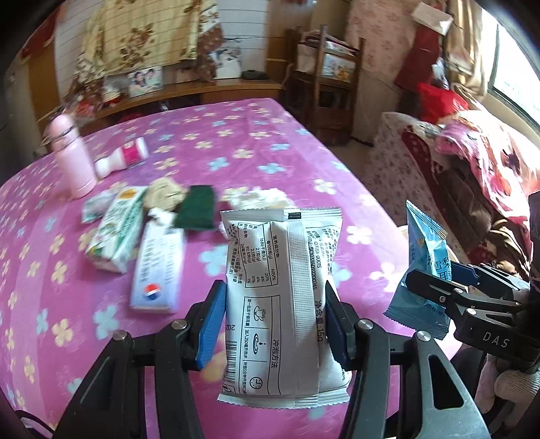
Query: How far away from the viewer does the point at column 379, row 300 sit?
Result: It's 8.1 in away.
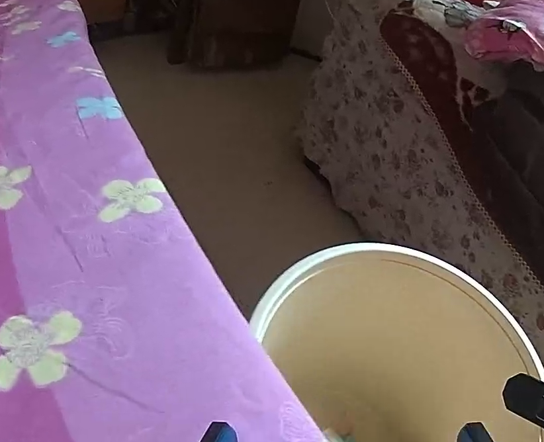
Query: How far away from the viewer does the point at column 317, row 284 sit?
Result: It's 12.7 in away.
